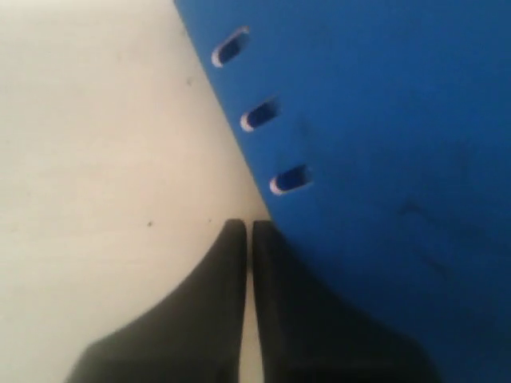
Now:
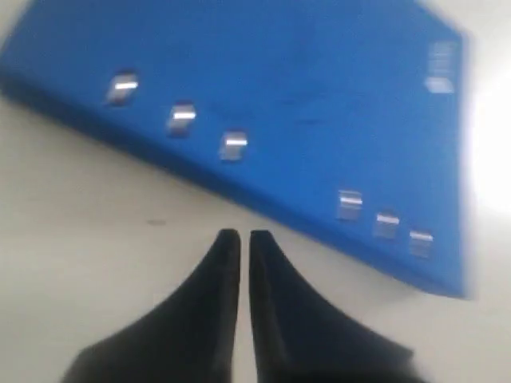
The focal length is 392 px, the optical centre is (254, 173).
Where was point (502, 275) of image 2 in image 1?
out of view
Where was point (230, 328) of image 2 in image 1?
on the gripper
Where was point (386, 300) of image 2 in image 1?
out of view
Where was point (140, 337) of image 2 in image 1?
on the gripper
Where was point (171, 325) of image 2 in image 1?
on the gripper
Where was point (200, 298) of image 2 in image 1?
on the gripper
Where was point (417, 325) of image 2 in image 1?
out of view
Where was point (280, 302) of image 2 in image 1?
on the gripper
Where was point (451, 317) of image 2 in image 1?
out of view
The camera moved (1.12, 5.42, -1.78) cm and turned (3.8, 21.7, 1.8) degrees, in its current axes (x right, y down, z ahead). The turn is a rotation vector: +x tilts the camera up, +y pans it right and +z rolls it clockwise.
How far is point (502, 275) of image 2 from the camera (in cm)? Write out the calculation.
In image 1: out of view, so can't triangulate
Depth ≈ 21.1 cm
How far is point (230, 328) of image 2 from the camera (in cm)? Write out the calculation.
In image 1: it moves with the camera, so can't triangulate
Depth ≈ 7.0 cm
